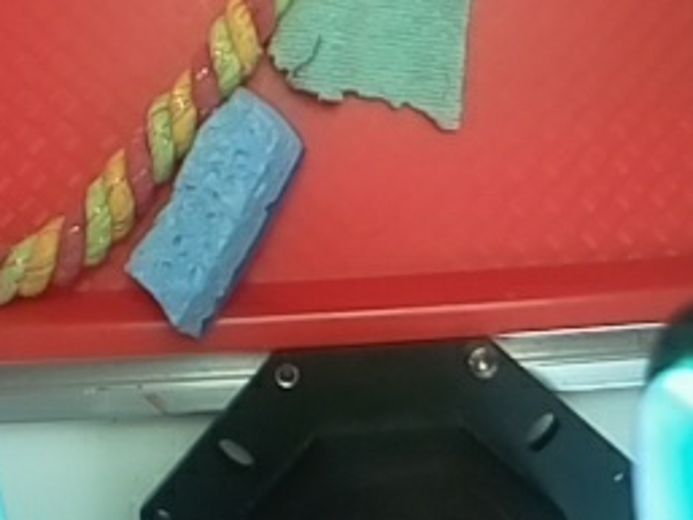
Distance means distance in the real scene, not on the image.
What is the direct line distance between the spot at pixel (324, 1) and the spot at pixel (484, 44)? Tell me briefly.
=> Looks like 5.4 cm.
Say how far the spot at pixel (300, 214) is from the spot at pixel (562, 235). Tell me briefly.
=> Best guess: 8.4 cm.
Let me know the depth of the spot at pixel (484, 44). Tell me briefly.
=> Roughly 28.4 cm from the viewpoint.
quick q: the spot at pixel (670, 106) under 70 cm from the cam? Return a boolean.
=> True
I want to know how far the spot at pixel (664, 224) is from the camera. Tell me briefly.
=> 29.1 cm from the camera.
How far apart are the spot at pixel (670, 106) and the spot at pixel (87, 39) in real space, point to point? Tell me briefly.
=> roughly 19.3 cm
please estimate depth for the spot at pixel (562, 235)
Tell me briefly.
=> Somewhere near 29.0 cm.
